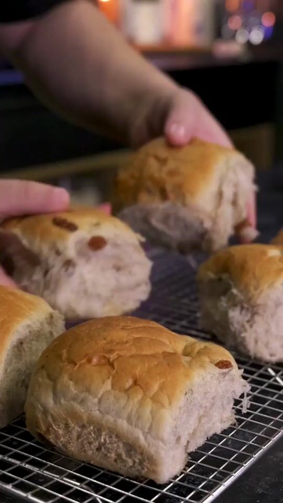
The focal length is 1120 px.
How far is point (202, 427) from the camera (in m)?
0.550
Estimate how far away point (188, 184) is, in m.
0.703
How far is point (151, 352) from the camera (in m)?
0.546
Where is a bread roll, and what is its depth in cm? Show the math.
Location: (132, 395)
Edges: (28, 395), (245, 391)
Size in the image = √((245 − 28)² + (395 − 391)²) = 217 px
Physical size ≈ 10.5 cm
Distance from the camera = focal length × physical size / size in the image = 1120 × 10.5 / 217 = 54.2 cm
